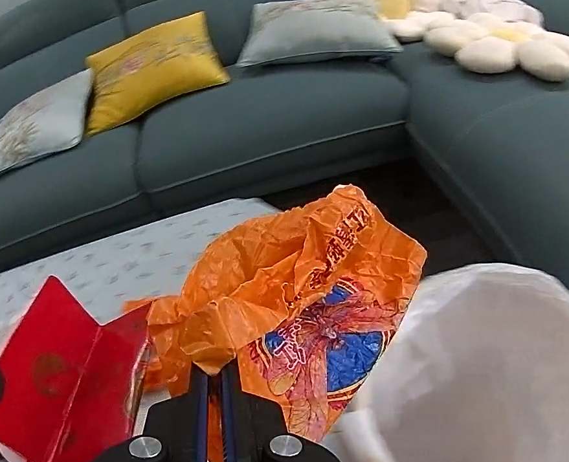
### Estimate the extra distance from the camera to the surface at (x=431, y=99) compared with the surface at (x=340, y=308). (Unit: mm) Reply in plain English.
by 702 mm

